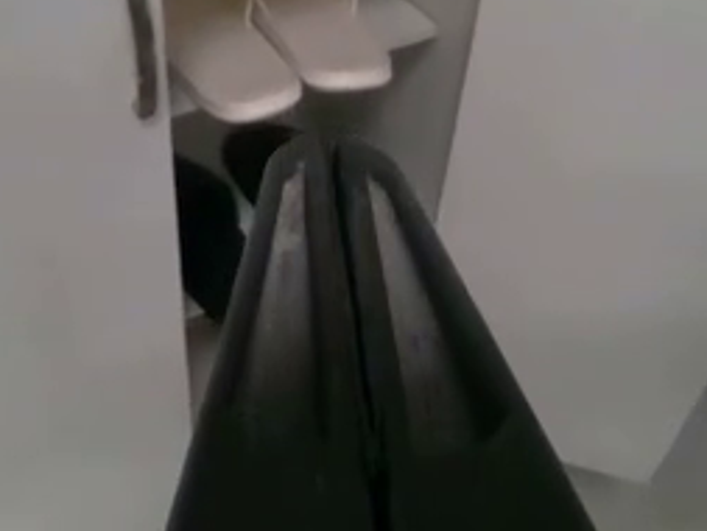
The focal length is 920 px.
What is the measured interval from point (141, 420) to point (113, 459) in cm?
4.3

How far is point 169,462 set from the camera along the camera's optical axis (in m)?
0.748

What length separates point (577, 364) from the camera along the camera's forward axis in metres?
0.833

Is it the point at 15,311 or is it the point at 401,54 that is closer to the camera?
the point at 15,311

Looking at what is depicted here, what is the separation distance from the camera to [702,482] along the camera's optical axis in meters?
1.131

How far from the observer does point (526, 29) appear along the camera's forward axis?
60.4 centimetres

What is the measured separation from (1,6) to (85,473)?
1.323ft

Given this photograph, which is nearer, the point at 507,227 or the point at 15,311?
the point at 15,311

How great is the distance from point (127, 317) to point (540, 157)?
318 mm

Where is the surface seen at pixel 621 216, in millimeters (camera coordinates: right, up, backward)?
(197, 37, -704)

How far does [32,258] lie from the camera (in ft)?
1.660

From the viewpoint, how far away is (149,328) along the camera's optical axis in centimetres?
61.2

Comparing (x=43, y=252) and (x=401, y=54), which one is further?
(x=401, y=54)

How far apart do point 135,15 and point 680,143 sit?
39.4cm

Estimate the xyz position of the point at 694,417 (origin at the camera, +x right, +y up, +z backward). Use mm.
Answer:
(411, -184, -1179)

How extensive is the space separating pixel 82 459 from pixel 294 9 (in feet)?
1.198

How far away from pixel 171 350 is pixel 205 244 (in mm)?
148

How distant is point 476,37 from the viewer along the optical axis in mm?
613

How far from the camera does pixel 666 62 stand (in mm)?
606

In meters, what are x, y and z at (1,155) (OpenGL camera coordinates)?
(-0.180, 0.056, -0.447)

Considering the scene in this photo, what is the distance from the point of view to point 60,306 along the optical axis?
0.546m
